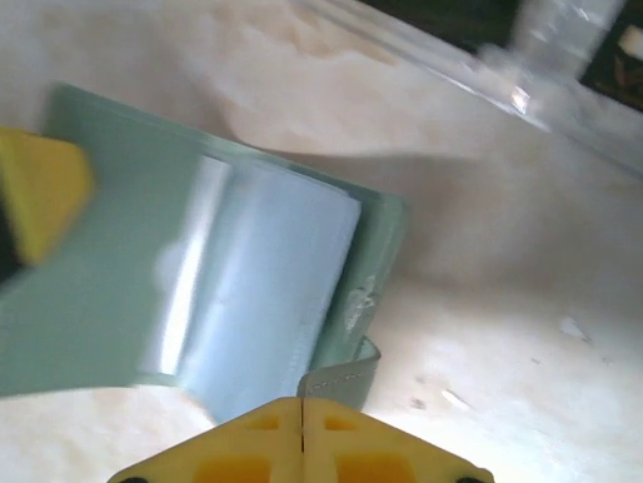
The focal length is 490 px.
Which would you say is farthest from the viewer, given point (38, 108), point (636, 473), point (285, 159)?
point (38, 108)

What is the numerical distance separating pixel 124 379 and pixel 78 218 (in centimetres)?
6.9

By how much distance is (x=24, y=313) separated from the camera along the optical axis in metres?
0.15

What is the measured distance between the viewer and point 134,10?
211 mm

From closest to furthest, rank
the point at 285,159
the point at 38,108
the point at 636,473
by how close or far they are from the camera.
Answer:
the point at 636,473
the point at 285,159
the point at 38,108

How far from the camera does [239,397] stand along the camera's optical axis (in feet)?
0.59

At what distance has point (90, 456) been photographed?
22.5cm

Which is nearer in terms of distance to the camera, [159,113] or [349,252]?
[349,252]

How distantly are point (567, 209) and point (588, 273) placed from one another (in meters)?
0.02

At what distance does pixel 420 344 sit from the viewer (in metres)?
0.17

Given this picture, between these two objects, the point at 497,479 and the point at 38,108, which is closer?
the point at 497,479

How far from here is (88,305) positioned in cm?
16.8

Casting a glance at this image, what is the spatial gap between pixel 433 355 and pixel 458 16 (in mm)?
109

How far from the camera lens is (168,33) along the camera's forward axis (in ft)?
0.67

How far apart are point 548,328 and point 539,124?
65 mm

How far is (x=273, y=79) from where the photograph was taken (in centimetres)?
18.9

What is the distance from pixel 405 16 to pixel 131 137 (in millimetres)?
101

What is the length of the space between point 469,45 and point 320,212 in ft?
0.23

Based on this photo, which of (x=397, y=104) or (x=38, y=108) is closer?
(x=397, y=104)

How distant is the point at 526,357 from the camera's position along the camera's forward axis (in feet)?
0.53

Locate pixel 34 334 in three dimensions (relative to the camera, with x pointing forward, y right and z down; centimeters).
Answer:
(15.6, -9.4, 3.0)

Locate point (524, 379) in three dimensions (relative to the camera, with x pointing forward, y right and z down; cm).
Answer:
(16.1, 6.5, 4.4)

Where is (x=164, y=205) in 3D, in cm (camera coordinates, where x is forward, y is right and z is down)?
(18.0, -5.8, -1.3)
